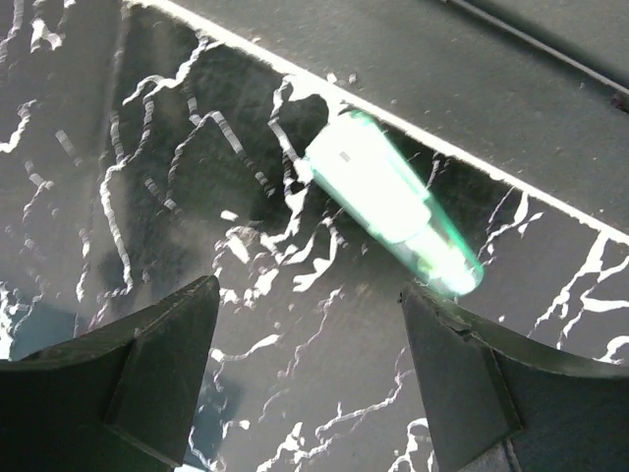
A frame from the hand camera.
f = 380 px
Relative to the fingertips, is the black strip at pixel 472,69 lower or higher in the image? higher
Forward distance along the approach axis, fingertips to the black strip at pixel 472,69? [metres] ~0.051m
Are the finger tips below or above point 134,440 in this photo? above
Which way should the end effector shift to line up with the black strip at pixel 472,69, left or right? right
